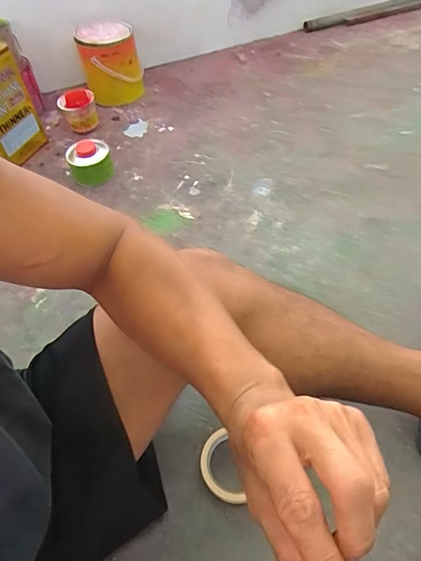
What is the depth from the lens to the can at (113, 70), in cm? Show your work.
Edge pixels: (99, 22), (120, 106)
Real span across the view ≈ 24.4 cm
Apparent span = √((120 − 99)² + (106 − 22)²) = 87 px
Focal length ≈ 420 px
Depth = focal length × real span / apparent span = 420 × 24.4 / 87 = 117.8 cm
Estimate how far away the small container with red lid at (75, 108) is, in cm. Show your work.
Edge pixels: (79, 88), (79, 133)
Real span across the view ≈ 12.3 cm
Apparent span = 133 − 88 = 45 px
Depth = focal length × real span / apparent span = 420 × 12.3 / 45 = 114.8 cm
